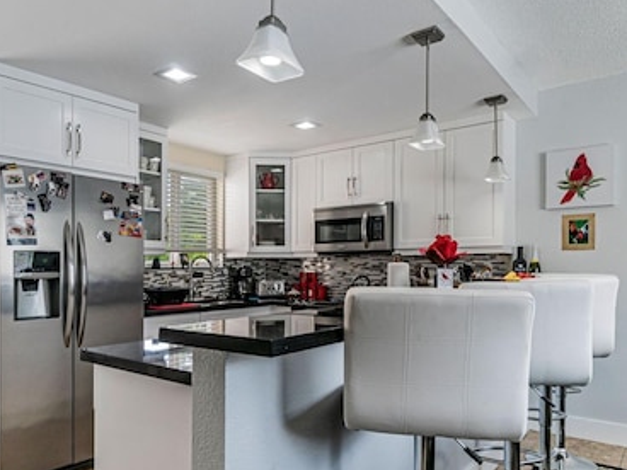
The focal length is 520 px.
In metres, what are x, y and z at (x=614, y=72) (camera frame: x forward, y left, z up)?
(3.62, -1.99, 1.07)

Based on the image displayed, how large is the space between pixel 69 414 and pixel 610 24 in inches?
147

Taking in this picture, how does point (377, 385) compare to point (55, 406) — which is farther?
point (55, 406)

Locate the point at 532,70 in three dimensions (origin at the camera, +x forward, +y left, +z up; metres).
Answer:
(3.58, -1.44, 1.08)

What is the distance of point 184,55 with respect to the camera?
2.77 meters

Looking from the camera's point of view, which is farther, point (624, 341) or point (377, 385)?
point (624, 341)

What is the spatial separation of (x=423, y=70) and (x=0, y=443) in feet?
10.0

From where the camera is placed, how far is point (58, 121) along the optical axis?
306cm

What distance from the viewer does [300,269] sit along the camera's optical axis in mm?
5189

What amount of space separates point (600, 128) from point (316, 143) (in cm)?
218

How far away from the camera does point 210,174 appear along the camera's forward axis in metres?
4.89

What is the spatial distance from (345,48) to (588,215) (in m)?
2.18

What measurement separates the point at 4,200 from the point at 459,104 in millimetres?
2859

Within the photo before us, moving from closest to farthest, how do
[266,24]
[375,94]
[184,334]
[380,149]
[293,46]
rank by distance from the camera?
[184,334] → [266,24] → [293,46] → [375,94] → [380,149]

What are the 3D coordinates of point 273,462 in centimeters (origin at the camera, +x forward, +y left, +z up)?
(139, 11, -64)

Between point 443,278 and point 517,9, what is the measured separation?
4.92ft

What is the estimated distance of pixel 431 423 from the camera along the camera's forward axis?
1.33 meters

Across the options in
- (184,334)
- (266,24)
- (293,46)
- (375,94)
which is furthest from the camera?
(375,94)

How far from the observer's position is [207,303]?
4.26 m

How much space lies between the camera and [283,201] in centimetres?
490

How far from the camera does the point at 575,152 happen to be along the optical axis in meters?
3.75

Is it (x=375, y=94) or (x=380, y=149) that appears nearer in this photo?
(x=375, y=94)

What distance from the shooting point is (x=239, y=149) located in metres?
4.83
